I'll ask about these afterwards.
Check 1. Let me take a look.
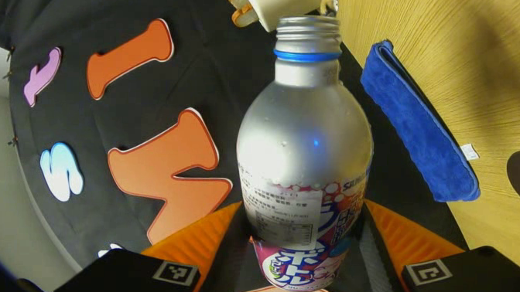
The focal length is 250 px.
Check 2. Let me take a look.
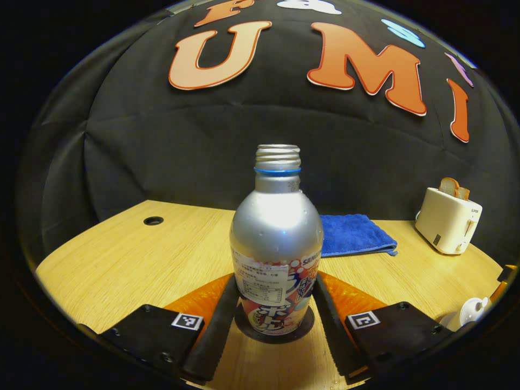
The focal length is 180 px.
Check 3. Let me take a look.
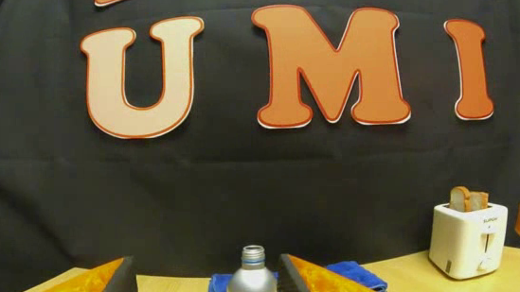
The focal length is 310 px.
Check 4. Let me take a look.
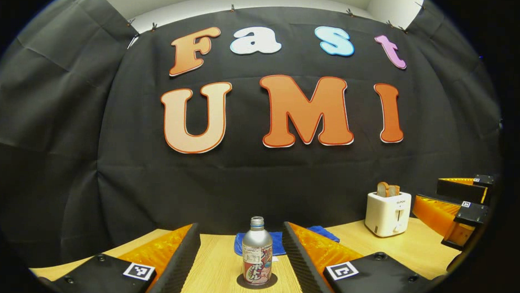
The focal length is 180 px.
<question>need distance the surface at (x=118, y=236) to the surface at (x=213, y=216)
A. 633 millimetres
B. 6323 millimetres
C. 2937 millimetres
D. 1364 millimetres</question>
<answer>A.</answer>
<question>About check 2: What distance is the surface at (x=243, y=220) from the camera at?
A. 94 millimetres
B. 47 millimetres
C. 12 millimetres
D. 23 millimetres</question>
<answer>A.</answer>
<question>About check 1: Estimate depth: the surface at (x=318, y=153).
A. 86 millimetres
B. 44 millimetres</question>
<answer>A.</answer>
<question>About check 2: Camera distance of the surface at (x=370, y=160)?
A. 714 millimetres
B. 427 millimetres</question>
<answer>B.</answer>
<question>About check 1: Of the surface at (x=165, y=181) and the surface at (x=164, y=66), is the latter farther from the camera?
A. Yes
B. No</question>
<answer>B.</answer>
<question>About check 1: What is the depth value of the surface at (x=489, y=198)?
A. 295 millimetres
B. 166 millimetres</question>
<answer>A.</answer>
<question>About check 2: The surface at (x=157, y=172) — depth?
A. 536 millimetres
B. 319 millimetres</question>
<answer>A.</answer>
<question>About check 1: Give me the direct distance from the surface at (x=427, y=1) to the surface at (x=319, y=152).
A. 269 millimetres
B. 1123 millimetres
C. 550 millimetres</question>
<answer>A.</answer>
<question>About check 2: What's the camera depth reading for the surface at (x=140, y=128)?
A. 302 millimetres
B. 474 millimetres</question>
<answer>B.</answer>
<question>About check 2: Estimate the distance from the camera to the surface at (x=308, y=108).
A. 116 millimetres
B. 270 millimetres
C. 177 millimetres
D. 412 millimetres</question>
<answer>D.</answer>
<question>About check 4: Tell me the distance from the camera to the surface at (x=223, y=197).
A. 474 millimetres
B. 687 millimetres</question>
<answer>B.</answer>
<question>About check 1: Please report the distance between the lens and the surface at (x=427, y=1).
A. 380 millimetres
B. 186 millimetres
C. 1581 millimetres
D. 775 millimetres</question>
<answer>B.</answer>
